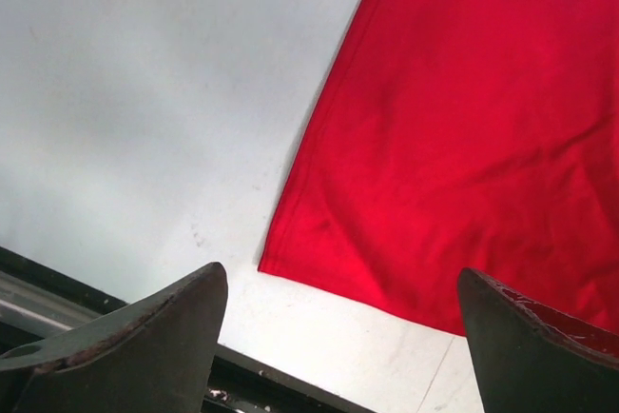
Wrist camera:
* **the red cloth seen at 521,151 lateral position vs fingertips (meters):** right by 0.103
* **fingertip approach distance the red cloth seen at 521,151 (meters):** 0.100
